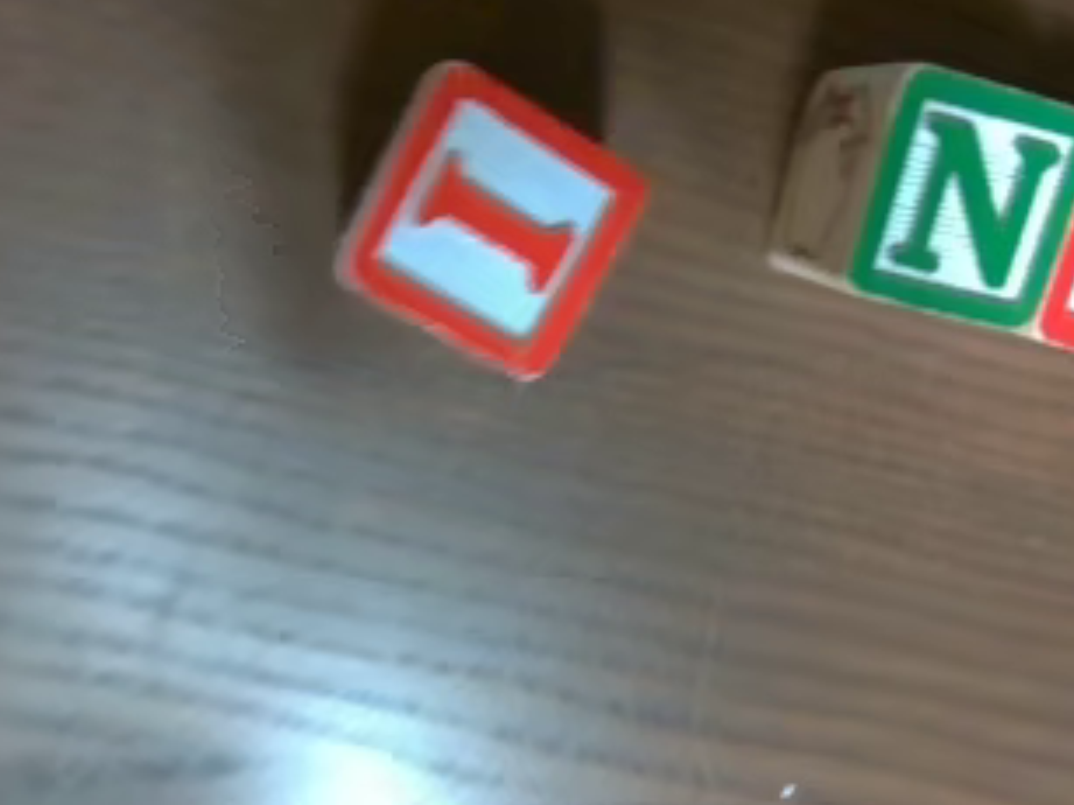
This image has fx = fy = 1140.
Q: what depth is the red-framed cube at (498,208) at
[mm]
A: Estimated at 143 millimeters.
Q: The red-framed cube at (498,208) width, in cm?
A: Around 3.1 centimeters, I'd say.
